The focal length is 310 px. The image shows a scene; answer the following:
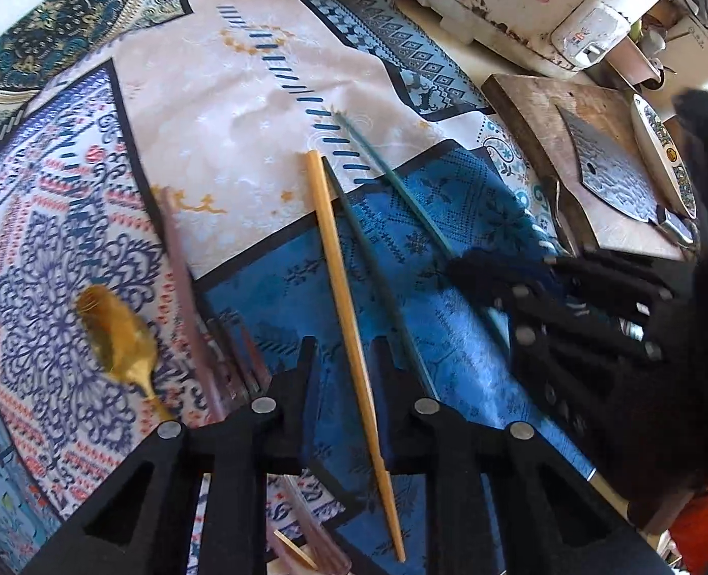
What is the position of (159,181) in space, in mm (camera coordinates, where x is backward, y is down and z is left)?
(-129, -52, 98)

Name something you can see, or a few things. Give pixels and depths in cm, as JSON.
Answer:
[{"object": "gold spoon", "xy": [117, 342], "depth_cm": 10.4}, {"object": "patterned tablecloth", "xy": [224, 109], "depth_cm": 14.5}, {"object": "dark green chopstick", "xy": [372, 256], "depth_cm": 15.3}, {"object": "tan wooden chopstick", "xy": [341, 297], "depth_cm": 14.3}]

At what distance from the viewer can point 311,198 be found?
150 mm

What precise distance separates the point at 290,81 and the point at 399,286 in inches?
5.48

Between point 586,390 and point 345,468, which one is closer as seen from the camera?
point 586,390

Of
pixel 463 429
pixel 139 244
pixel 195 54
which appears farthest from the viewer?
pixel 195 54

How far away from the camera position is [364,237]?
154mm

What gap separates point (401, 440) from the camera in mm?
69

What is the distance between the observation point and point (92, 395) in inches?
4.19

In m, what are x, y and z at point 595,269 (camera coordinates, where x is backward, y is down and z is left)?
(-0.111, -0.006, -0.110)

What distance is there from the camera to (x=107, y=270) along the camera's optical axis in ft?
0.39

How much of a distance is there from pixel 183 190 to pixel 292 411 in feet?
0.38

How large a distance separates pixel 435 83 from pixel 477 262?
146 mm

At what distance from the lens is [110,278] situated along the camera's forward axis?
118mm

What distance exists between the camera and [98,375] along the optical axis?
0.359 feet

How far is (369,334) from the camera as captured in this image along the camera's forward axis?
0.15 metres

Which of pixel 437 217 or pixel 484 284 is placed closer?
pixel 484 284

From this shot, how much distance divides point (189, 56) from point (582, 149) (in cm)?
31.3
